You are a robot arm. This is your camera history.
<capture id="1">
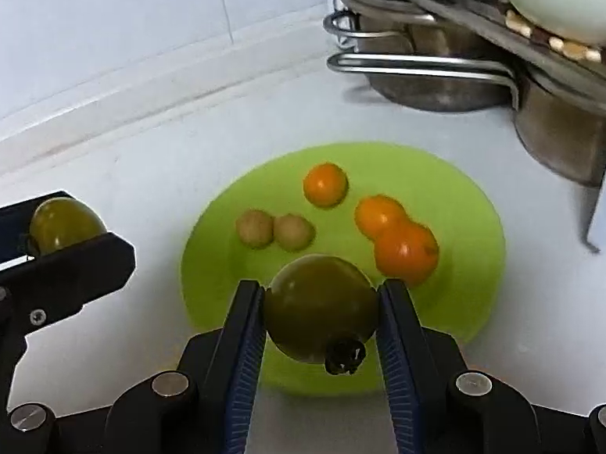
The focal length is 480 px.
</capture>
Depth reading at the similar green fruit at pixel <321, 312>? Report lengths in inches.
4.3 in
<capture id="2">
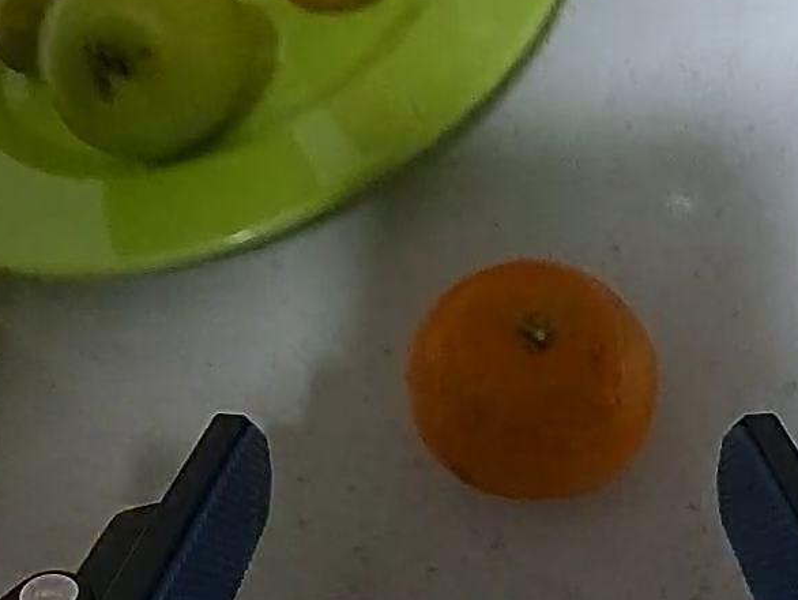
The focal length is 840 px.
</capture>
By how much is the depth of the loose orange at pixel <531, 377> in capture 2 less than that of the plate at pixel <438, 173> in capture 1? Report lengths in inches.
9.4 in
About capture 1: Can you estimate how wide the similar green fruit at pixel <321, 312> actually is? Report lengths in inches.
1.1 in
